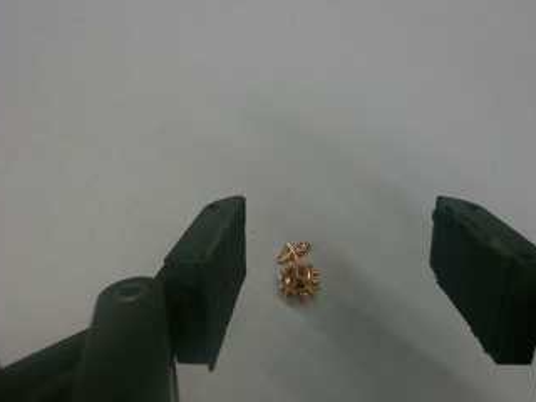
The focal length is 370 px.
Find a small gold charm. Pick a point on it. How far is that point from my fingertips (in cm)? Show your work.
Where the fingertips would meet: pixel (334, 222), depth ≈ 11.2 cm
Small gold charm: pixel (297, 280), depth ≈ 13.2 cm
Forward = object depth - fingertip depth = 13.2 - 11.2 = 2.0 cm
Right of the fingertips ≈ -1.2 cm
Down from the fingertips ≈ 2.2 cm
Total distance = √(forward² + right² + down²) = √(2.0² + (-1.2)² + 2.2²) = 3.2 cm
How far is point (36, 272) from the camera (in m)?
0.135
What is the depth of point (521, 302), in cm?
6.9
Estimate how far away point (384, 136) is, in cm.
15.8
